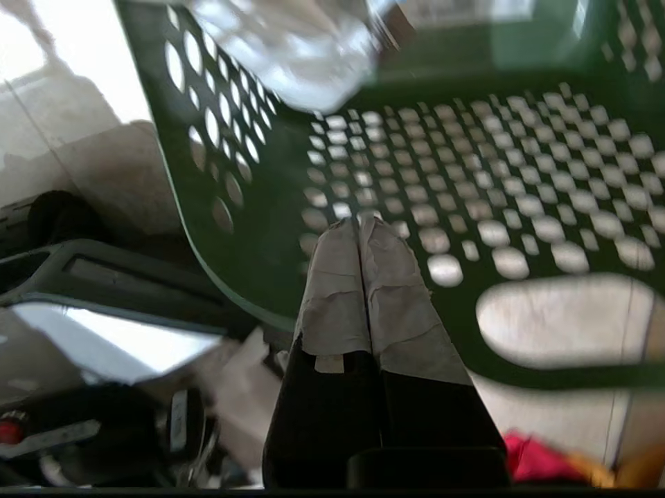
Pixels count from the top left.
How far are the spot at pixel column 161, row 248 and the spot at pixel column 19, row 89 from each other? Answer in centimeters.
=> Around 21.7cm
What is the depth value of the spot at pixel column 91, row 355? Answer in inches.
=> Around 14.7in
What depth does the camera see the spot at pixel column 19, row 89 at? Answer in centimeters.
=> Around 44.5cm
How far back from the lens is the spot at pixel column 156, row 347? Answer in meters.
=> Around 0.380m
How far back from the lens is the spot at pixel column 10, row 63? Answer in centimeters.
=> Around 43.1cm
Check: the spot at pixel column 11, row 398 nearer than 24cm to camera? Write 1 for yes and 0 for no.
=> 0
